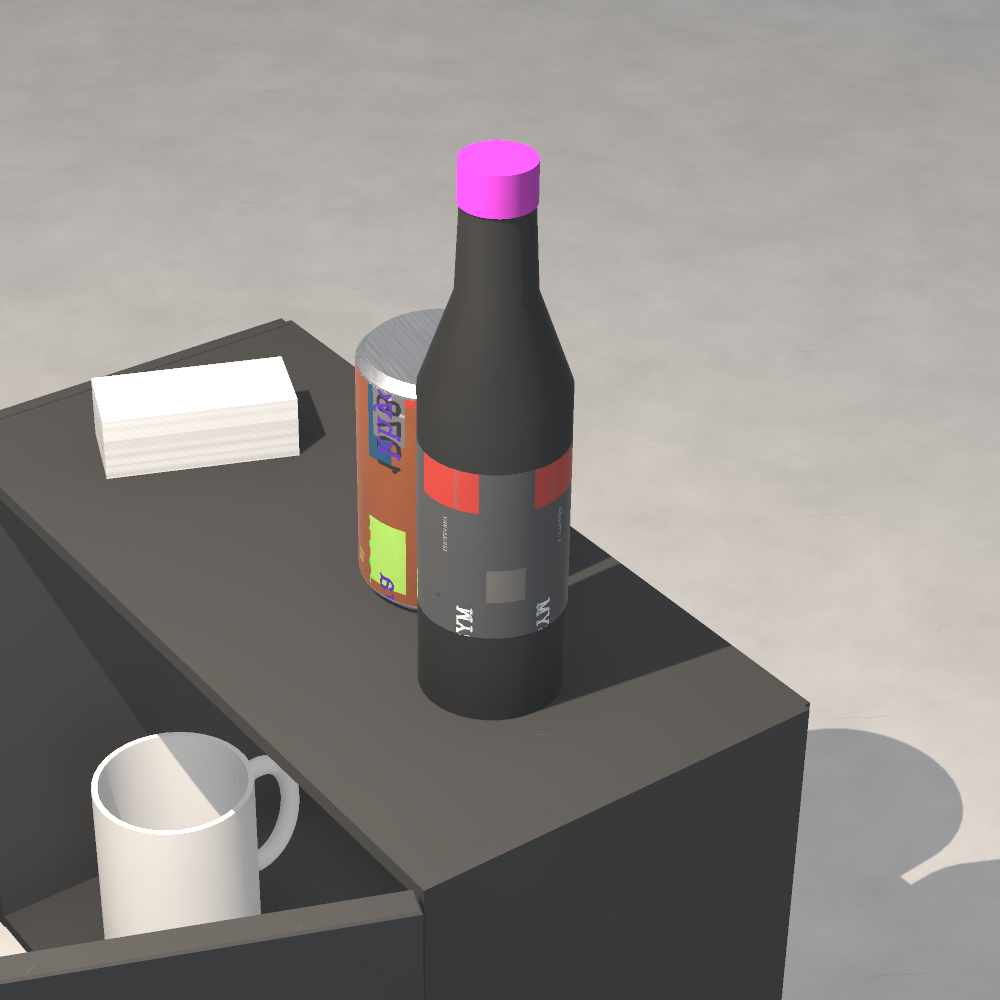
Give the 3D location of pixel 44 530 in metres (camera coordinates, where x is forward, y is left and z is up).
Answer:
(1.150, 0.200, -0.013)

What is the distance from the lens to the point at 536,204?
37.12 inches

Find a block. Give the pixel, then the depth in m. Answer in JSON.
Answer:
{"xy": [195, 417], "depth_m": 1.180}

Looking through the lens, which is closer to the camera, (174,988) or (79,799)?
(174,988)

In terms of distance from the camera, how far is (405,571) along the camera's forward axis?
108.7 cm

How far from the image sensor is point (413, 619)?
1096 millimetres

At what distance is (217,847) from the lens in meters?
1.29

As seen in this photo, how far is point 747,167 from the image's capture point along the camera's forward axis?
7.106ft

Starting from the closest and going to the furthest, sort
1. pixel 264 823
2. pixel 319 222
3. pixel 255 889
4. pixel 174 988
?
pixel 174 988 < pixel 255 889 < pixel 264 823 < pixel 319 222

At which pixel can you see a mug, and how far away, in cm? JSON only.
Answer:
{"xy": [189, 859], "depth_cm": 128.2}

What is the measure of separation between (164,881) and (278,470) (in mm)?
232

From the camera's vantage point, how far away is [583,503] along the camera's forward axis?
5.679 feet

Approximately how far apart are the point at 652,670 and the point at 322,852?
40.5 cm

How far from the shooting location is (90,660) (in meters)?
1.33

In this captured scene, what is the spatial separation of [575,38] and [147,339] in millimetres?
656

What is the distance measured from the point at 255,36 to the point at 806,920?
4.092ft

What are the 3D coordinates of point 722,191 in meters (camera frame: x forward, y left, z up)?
(2.127, -0.181, 0.251)

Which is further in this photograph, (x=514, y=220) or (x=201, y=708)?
(x=201, y=708)

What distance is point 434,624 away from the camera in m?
1.03
